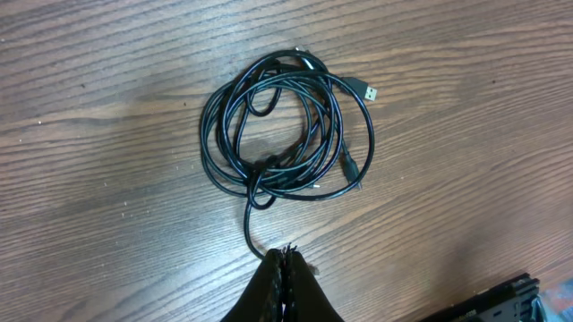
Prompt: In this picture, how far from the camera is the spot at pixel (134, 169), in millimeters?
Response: around 248 mm

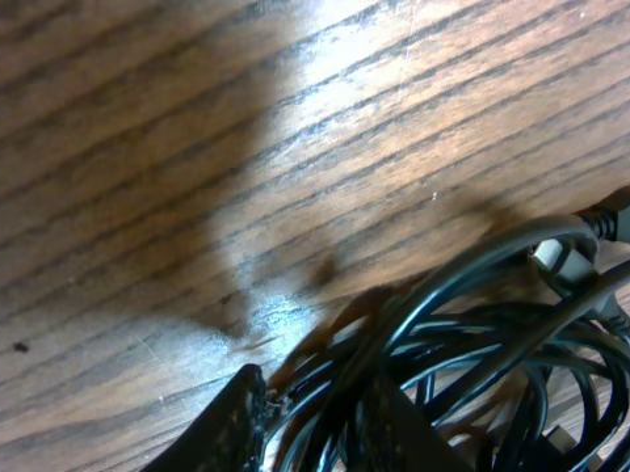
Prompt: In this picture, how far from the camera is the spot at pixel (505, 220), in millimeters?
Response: around 113 mm

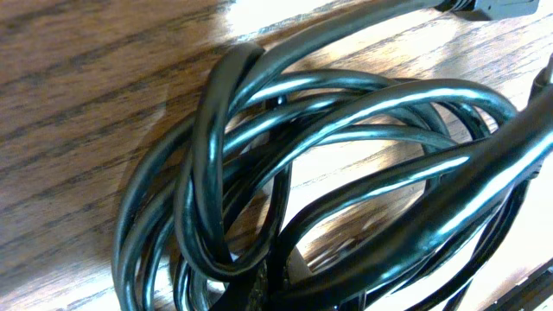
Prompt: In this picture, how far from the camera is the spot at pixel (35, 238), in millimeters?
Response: around 60 mm

